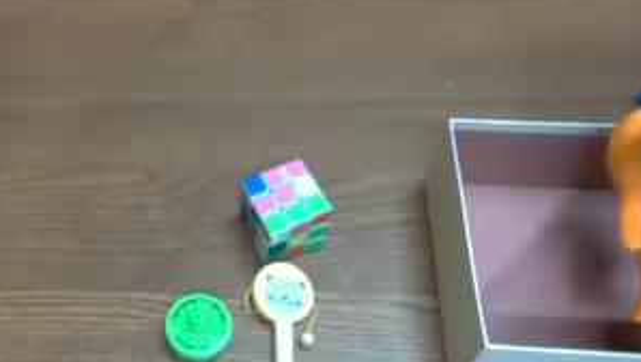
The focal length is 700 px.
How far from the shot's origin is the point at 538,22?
793mm

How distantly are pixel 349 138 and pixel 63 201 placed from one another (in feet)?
0.899

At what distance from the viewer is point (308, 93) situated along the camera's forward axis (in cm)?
70.6

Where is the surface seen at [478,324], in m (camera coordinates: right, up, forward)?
(0.104, -0.097, 0.496)

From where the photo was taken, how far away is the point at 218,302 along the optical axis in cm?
54.6

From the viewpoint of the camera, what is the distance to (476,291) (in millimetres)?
503

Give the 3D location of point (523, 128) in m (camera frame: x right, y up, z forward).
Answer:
(0.159, 0.042, 0.592)

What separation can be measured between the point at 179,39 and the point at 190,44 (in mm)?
14

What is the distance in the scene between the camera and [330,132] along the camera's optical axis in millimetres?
682

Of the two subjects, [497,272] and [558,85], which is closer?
[497,272]

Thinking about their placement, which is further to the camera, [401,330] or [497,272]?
[497,272]

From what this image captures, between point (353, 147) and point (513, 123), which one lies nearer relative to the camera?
point (513, 123)

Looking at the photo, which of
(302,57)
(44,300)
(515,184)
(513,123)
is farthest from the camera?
(302,57)

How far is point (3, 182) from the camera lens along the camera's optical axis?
2.001 ft

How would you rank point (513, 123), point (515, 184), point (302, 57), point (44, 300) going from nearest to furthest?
1. point (44, 300)
2. point (513, 123)
3. point (515, 184)
4. point (302, 57)

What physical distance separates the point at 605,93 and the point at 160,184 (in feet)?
1.474

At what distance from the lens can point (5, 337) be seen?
0.531 meters

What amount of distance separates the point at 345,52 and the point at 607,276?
12.67 inches

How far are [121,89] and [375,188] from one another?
0.270 metres

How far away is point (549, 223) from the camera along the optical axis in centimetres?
64.6

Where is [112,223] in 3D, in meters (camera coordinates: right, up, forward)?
(-0.184, -0.037, 0.600)

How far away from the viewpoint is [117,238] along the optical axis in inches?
23.33

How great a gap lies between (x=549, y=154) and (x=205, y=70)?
0.332 metres
